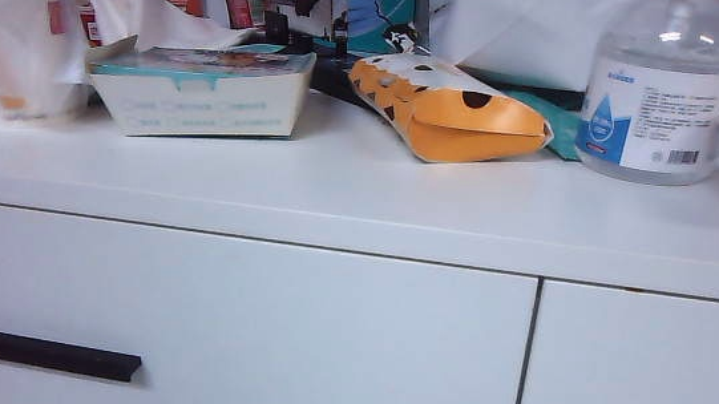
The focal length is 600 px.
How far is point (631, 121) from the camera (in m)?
0.352
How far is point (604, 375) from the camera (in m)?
0.315
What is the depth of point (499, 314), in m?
0.309
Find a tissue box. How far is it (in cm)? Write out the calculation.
Position in the image: (202, 88)
Endpoints: (96, 91), (307, 91)
Size in the image = 307 − 96 = 211 px
Actual size ≈ 12.7 cm
Depth = focal length × actual size / size in the image = 600 × 12.7 / 211 = 36.1 cm
